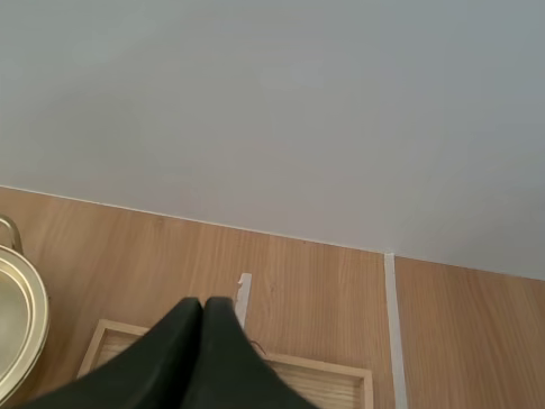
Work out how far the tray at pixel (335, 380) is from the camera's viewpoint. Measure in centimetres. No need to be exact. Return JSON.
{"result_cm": 42}
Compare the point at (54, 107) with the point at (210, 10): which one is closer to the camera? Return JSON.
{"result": "point at (210, 10)"}
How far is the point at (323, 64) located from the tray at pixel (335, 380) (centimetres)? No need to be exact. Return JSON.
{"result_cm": 29}
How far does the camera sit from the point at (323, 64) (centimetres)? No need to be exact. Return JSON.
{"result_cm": 34}
